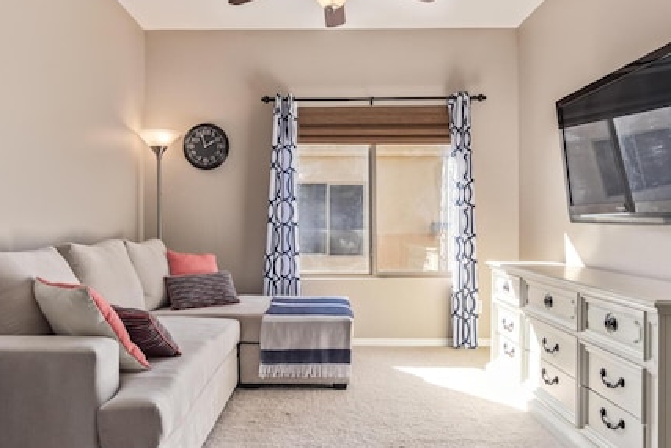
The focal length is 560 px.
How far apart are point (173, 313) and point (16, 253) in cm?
143

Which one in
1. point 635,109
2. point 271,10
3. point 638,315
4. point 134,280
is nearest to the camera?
point 638,315

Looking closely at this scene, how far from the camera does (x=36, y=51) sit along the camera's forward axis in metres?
3.08

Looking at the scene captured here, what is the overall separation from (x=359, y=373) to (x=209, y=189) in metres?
2.14

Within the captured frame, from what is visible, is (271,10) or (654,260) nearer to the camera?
(654,260)

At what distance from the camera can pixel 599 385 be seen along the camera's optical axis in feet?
8.38

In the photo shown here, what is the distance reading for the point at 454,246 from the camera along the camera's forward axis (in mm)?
4975

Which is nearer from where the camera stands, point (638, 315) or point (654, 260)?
point (638, 315)

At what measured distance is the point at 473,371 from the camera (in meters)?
4.16

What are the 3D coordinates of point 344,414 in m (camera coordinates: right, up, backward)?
(0.05, -1.08, -3.21)

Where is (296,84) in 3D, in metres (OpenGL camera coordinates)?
(-0.36, 1.26, -5.04)

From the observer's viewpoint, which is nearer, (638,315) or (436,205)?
(638,315)

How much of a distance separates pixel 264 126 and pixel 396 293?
75.6 inches

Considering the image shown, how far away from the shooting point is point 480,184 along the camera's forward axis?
16.8 ft

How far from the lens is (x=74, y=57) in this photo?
11.7ft

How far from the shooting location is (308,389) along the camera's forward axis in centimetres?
366

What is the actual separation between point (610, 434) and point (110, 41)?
4.07 meters

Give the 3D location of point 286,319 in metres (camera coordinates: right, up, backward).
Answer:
(-0.32, -0.62, -3.63)

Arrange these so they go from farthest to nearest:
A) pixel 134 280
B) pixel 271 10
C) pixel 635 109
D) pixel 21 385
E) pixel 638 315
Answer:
pixel 271 10 > pixel 134 280 > pixel 635 109 > pixel 638 315 > pixel 21 385

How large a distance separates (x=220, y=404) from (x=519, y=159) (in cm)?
343

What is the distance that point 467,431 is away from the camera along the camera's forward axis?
2.99 metres

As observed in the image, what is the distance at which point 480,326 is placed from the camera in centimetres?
509

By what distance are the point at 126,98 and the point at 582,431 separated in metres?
3.98
